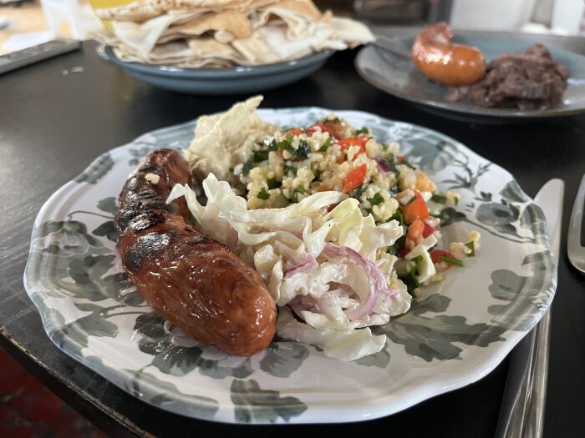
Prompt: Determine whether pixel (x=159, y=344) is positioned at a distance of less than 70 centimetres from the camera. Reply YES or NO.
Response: YES

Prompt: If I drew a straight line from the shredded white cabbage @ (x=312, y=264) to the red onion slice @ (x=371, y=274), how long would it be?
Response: 3.0 centimetres

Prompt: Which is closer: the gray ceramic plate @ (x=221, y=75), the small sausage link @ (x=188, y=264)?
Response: the small sausage link

